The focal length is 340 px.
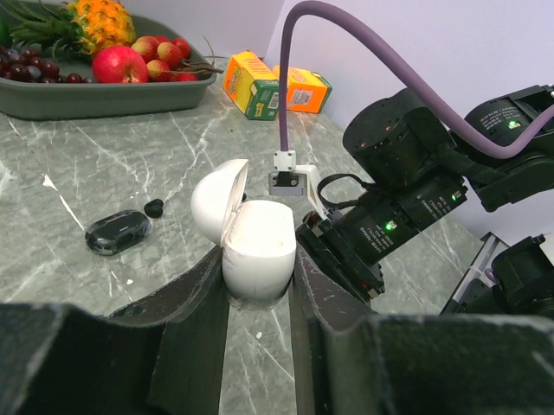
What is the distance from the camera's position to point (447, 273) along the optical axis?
0.55 meters

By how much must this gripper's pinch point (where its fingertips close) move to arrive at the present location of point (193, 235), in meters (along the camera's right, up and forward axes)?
(-0.094, -0.014, 0.261)

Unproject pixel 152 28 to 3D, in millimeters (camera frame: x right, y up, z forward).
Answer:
(-243, 356, 661)

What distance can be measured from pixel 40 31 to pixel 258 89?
1.129 ft

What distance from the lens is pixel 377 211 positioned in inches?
11.88

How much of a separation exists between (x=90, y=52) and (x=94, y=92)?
0.15 metres

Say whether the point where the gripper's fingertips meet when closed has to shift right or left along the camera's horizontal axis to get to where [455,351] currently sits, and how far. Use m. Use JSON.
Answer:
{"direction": "right", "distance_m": 0.023}

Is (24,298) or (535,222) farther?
(535,222)

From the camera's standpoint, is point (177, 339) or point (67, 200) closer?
point (177, 339)

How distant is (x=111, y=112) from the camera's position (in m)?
0.50

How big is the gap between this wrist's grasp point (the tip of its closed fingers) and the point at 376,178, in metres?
0.17

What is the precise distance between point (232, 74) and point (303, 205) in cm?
32.7

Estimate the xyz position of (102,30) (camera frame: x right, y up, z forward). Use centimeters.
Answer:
(-27.8, 28.8, 53.8)

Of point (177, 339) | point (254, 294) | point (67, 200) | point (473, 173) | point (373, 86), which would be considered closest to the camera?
point (177, 339)

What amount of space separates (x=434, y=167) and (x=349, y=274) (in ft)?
0.40

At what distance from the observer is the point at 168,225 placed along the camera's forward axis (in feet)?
1.34

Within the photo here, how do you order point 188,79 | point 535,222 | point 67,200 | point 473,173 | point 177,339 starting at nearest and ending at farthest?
point 177,339 → point 473,173 → point 67,200 → point 188,79 → point 535,222

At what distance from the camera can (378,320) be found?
0.03 m

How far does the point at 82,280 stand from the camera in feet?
1.06

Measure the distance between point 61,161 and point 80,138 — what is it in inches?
2.14

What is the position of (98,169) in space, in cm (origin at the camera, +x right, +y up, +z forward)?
(-22.5, 5.1, 42.7)

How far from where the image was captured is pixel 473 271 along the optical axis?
0.57 metres

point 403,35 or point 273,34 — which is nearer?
point 403,35

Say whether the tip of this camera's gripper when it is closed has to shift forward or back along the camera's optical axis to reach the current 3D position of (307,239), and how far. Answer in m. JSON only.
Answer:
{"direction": "forward", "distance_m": 0.162}

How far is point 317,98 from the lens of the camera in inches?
29.77

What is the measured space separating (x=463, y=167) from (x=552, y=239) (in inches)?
8.47

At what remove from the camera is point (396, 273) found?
1.639ft
